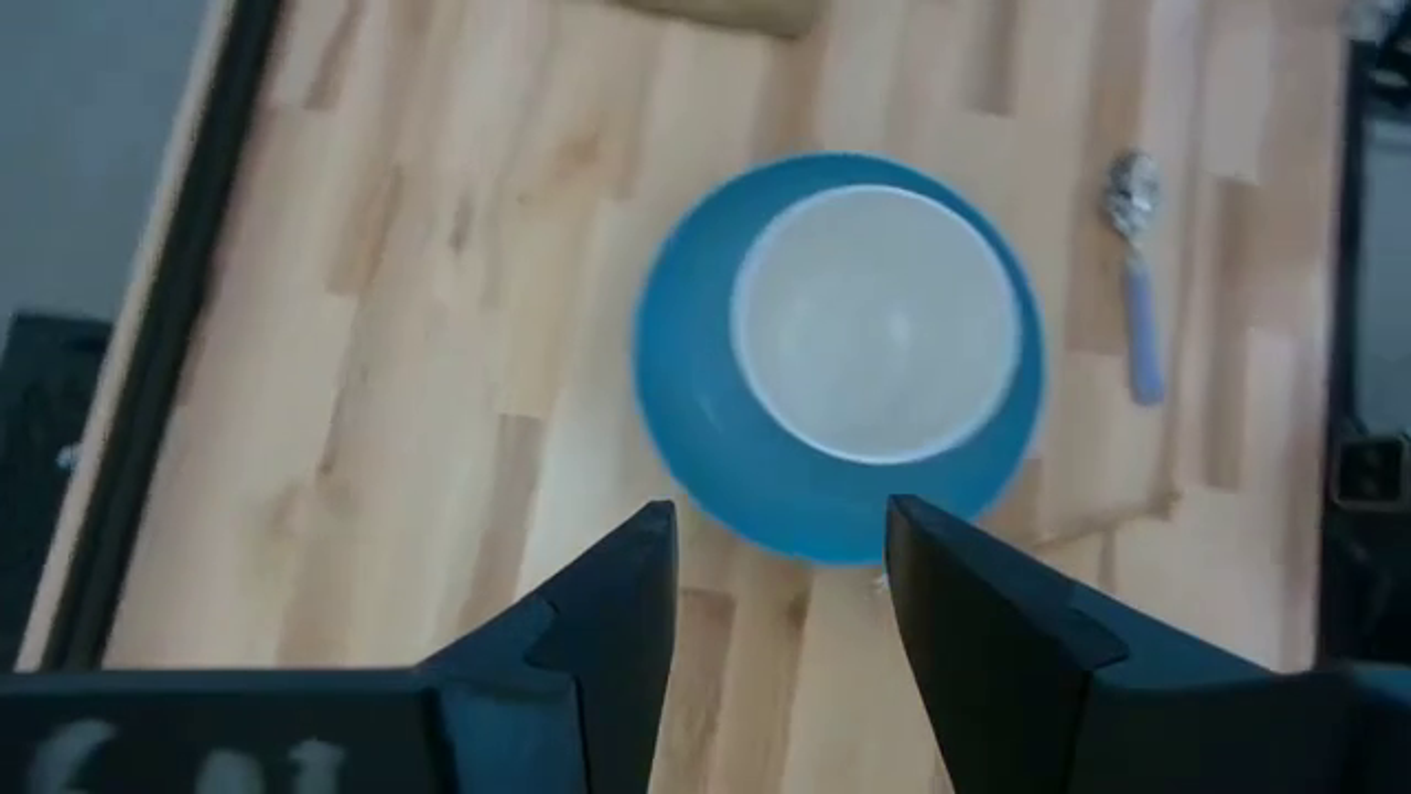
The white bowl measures 15.3 cm across.
